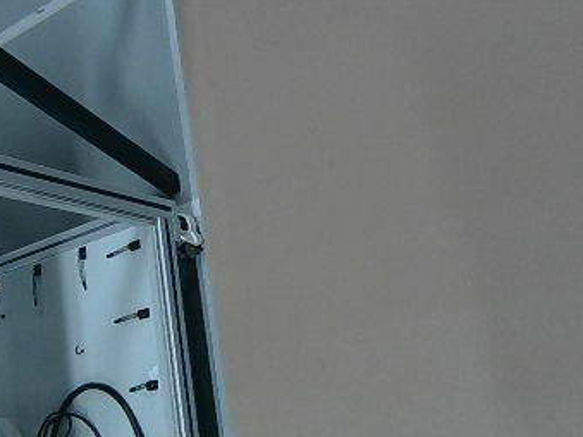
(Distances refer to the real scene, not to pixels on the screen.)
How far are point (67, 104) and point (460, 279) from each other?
101.5 cm

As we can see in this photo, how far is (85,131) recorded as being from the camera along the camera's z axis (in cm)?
135.6

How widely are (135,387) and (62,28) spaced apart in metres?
0.828

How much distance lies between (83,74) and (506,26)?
4.463 ft

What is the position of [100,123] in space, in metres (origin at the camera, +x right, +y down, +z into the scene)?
(-0.329, -0.164, 1.377)

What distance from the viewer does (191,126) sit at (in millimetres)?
549

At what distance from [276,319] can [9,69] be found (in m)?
0.913

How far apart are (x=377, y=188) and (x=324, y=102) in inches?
2.67

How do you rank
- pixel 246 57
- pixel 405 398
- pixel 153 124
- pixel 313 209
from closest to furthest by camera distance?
pixel 405 398
pixel 313 209
pixel 246 57
pixel 153 124

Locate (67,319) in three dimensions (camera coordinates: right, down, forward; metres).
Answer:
(-0.417, 0.188, 1.475)

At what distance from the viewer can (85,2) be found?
1716 millimetres

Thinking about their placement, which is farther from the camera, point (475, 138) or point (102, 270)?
point (102, 270)

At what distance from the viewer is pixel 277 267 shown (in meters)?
0.503

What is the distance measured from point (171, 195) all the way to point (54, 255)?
255 mm

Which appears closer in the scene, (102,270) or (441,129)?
(441,129)

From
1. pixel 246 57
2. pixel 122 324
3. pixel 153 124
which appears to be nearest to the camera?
pixel 246 57

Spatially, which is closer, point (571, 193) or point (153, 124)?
point (571, 193)

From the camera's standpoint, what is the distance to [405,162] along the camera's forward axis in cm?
47.3

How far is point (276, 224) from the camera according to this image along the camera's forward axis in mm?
508

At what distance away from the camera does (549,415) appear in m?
0.414

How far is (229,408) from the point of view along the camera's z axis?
50.7 cm

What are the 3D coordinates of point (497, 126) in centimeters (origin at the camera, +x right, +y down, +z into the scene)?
(11.4, -5.1, 45.0)

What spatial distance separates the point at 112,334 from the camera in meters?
1.414
